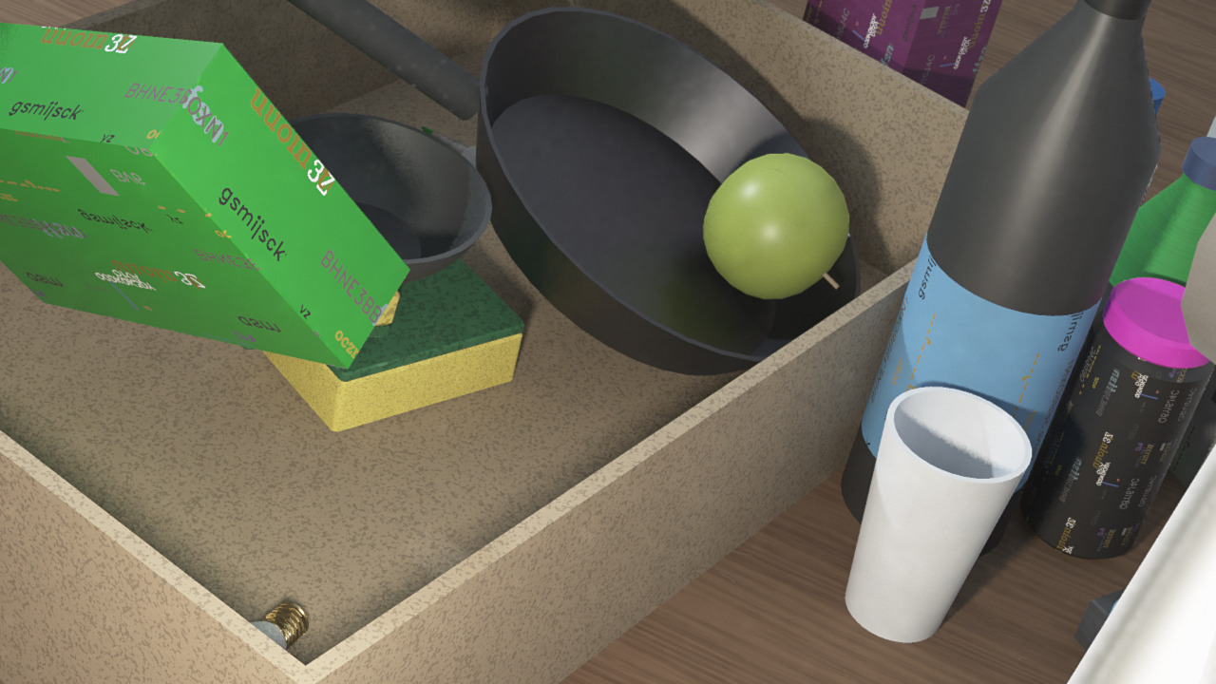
<question>From the jar seen at (x=1116, y=424), how far is the pan seen at (x=612, y=176) in cm? Answer in a sentence.</question>
<answer>They're about 30.4cm apart.</answer>
<question>What's the distance to the box seen at (x=179, y=198) from the camera position in cm? Tell me briefly.</question>
<answer>Roughly 87.7cm from the viewpoint.</answer>
<question>Checking: how far is the pan seen at (x=612, y=176) from my camera right now in cm? Answer in a sentence.</question>
<answer>That's 122.2cm.</answer>
<question>Compute the norm of the vector from the sponge seen at (x=417, y=353) to the box seen at (x=179, y=198). I need it in cm. Answer in a sentence.</question>
<answer>They're about 25.0cm apart.</answer>
<question>What's the distance to the sponge seen at (x=417, y=353) from the camera position in cm? Tell me briefly.</question>
<answer>About 110.8cm.</answer>
